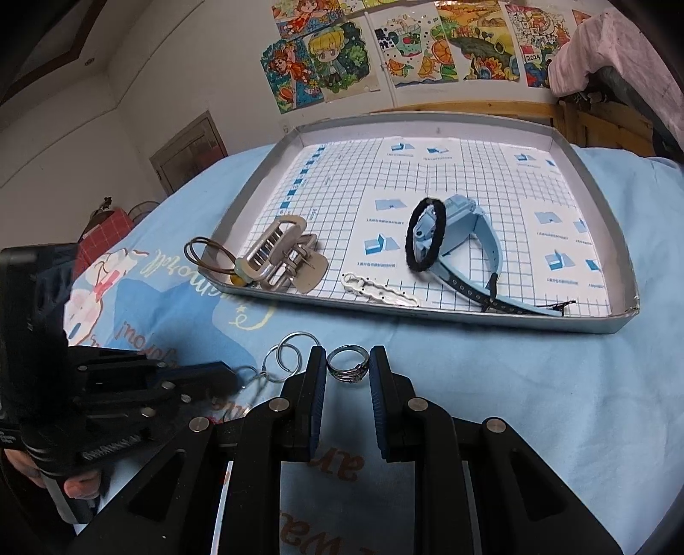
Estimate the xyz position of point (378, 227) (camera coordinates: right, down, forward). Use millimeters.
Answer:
(28, -51, 214)

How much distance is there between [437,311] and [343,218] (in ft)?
0.435

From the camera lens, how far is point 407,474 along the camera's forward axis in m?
0.094

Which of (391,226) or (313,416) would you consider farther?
(391,226)

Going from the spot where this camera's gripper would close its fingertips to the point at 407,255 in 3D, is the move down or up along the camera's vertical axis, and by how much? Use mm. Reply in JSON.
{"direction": "up", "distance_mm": 61}

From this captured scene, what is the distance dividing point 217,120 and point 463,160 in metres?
1.532

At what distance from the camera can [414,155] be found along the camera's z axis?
0.845 feet

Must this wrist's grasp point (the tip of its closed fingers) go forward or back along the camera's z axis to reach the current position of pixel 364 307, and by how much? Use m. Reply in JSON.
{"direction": "forward", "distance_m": 0.030}

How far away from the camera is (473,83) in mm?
679

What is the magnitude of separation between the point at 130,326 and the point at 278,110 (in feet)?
4.091

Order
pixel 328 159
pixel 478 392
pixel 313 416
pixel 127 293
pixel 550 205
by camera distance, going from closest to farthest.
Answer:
pixel 313 416 < pixel 478 392 < pixel 550 205 < pixel 127 293 < pixel 328 159

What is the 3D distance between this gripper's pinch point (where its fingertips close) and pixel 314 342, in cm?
4.8

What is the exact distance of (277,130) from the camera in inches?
44.72

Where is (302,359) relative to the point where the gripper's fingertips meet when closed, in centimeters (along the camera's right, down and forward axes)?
(-2.8, 0.9, 3.6)

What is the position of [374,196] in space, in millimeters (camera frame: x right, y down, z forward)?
(28, -86, 234)

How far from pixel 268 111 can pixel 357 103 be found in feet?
1.551

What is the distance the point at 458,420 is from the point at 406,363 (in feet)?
0.231

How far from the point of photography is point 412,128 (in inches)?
10.81

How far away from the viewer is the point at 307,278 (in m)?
0.199

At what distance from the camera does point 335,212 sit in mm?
237

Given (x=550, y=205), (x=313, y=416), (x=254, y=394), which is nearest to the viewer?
(x=313, y=416)

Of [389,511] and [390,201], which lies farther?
[390,201]

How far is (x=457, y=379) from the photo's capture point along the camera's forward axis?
126 mm

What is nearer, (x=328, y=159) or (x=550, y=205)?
(x=550, y=205)

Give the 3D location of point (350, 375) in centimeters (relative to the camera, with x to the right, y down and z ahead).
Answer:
(0.3, 4.7, 13.7)

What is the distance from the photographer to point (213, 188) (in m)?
0.346

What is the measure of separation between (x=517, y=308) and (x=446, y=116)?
25.1 cm
